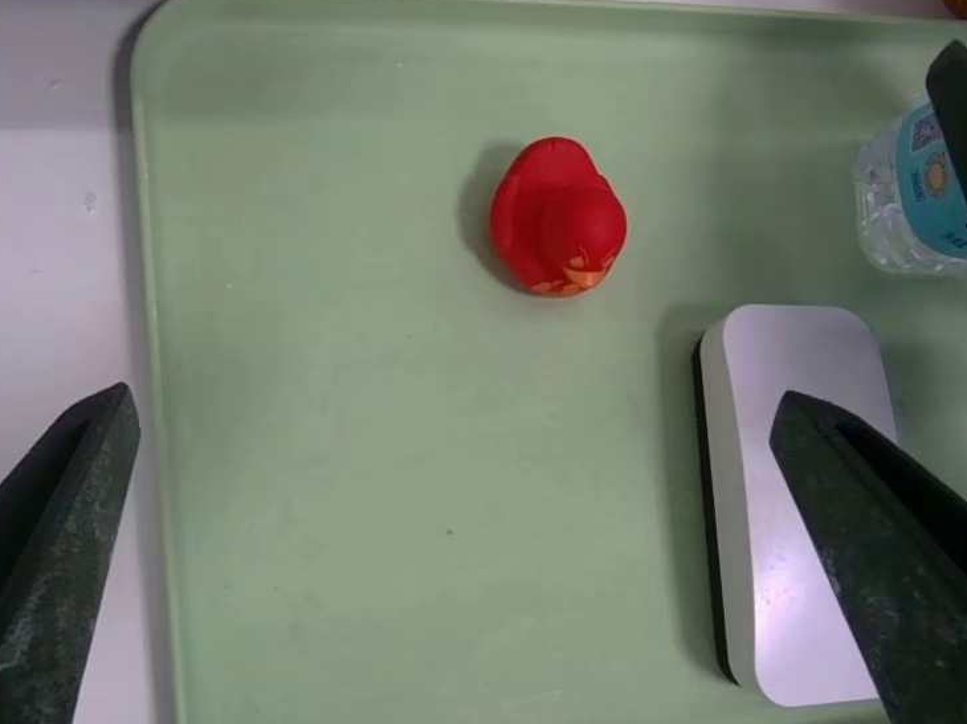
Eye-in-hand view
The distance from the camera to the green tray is 11 inches.
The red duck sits 10 inches from the camera.
